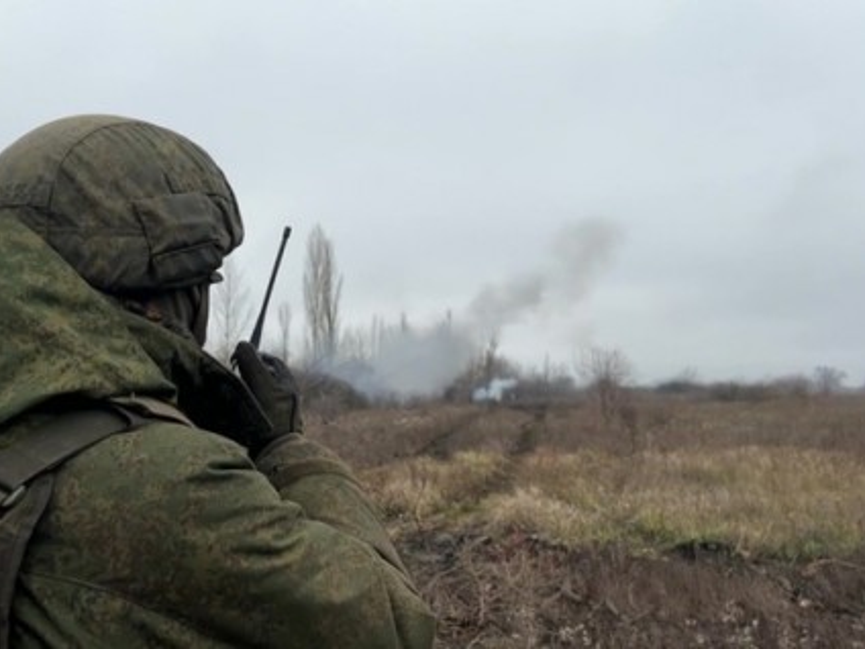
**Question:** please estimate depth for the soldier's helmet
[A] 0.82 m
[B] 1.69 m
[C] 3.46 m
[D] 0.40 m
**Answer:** B

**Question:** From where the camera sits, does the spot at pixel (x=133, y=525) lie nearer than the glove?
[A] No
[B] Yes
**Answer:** B

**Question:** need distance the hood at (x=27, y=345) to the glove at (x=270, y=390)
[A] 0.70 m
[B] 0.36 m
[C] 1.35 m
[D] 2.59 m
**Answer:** B

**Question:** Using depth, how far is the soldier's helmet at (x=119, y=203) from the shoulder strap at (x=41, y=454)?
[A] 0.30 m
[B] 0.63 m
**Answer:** A

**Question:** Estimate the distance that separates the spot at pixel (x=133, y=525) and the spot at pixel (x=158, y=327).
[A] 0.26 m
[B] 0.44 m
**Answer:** A

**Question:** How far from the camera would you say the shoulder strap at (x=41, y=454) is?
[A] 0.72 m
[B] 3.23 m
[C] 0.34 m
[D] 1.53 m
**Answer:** D

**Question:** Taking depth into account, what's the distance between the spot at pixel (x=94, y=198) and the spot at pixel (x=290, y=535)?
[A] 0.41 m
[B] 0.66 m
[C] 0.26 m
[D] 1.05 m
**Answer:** A

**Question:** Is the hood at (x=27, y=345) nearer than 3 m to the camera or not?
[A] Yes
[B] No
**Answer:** A

